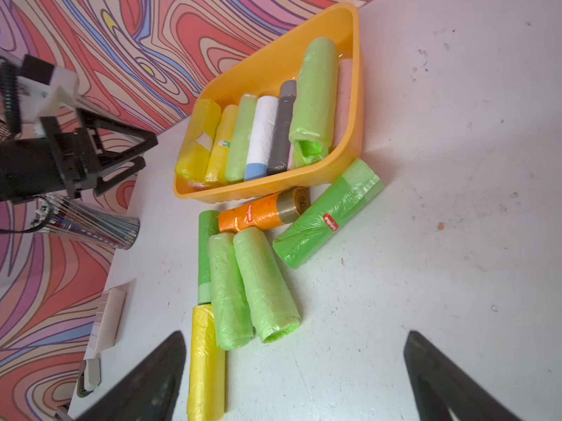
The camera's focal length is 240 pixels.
With x increasing toward the image's left edge, which of the labelled green roll at (x=234, y=328) or the bright green roll at (x=355, y=187) has the larger x?
the labelled green roll
After rotating this photo by 180 degrees, is the yellow roll at (x=203, y=380) to the right or left of the bright green roll at (x=355, y=187)?
right
